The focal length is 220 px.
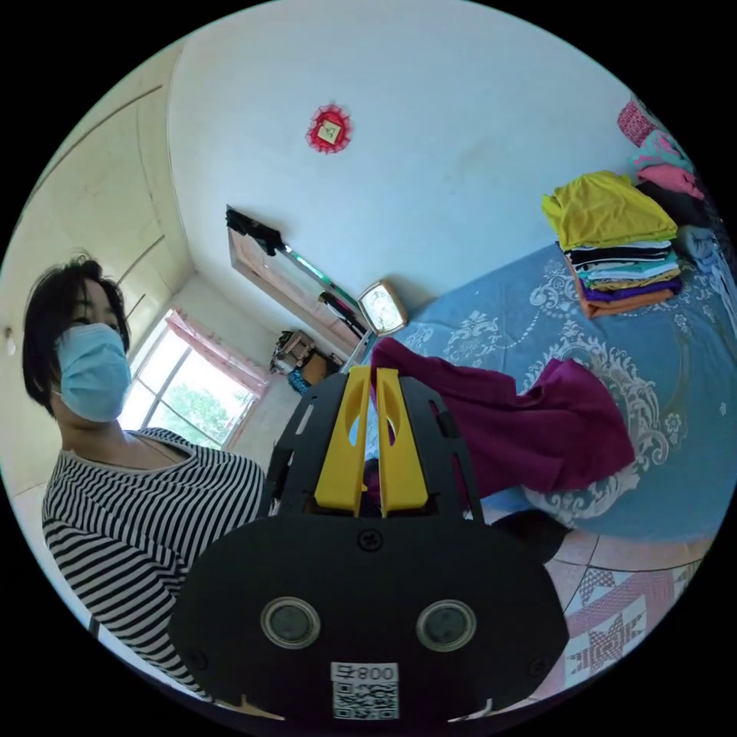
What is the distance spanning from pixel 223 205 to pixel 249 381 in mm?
3689

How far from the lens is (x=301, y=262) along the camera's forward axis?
2383 mm

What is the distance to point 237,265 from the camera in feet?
10.41

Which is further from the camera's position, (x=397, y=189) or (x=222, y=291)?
(x=222, y=291)

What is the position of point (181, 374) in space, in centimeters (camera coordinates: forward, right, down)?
(406.0, -462.4, -2.0)

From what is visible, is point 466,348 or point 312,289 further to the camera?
point 312,289

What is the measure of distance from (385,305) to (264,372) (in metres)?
3.73

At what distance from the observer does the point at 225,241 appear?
8.438ft

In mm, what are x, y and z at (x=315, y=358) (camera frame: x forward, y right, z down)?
(4370, -1161, -352)

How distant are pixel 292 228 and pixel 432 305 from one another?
1.71 metres

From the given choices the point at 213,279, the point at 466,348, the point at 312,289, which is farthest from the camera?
the point at 213,279

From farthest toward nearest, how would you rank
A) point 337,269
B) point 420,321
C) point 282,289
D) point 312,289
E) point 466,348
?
1. point 282,289
2. point 312,289
3. point 337,269
4. point 420,321
5. point 466,348

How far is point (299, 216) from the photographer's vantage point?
1747 millimetres

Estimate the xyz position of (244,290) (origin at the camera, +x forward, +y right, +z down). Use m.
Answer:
(3.748, -2.567, -1.709)

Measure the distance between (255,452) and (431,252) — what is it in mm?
5253

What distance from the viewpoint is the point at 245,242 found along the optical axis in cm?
245.5

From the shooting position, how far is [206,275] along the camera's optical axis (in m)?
4.00

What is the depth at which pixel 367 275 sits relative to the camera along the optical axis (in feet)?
7.01

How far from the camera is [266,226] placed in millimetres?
2013

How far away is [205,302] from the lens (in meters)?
4.19

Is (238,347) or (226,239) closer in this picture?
(226,239)

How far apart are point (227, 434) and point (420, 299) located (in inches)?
202.13

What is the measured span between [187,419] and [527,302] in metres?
6.33
